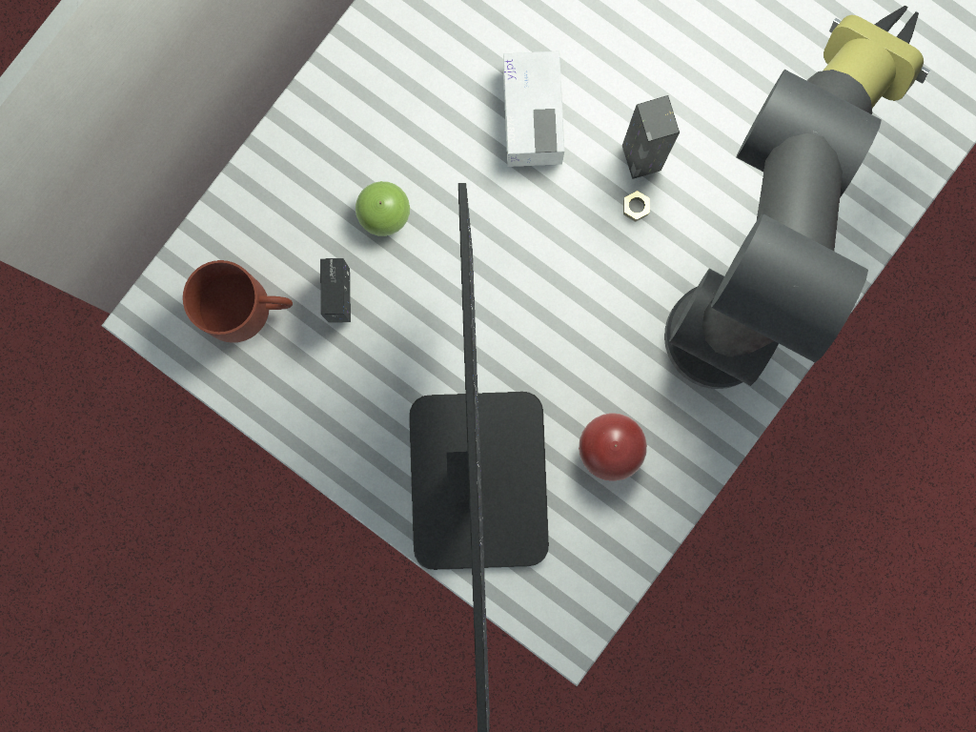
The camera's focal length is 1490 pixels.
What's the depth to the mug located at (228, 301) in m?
1.90 metres
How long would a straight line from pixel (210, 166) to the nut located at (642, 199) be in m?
0.81 metres
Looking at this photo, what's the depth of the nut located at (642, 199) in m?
1.90 metres
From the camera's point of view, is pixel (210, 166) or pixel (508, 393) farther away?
pixel (210, 166)
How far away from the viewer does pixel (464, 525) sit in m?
1.87 metres
